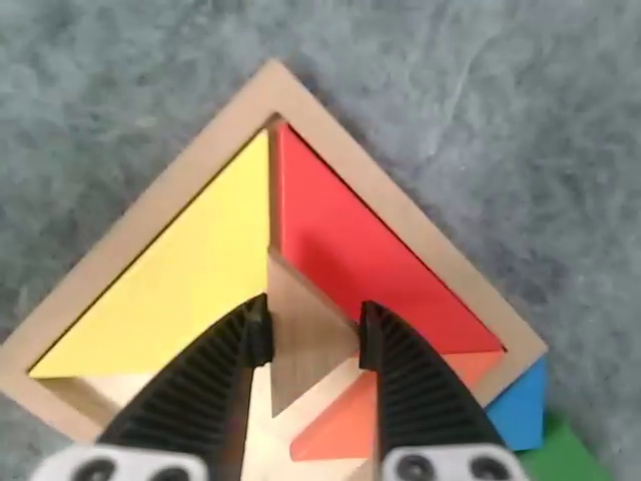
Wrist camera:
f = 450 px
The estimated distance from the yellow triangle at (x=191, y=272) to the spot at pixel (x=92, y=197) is 3.5 centimeters.
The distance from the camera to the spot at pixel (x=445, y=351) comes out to 13.9 centimeters.
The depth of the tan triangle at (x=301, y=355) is 12.1 centimeters.
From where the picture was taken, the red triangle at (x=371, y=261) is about 13.0 centimeters away.
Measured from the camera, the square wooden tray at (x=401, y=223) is 12.9 centimeters away.
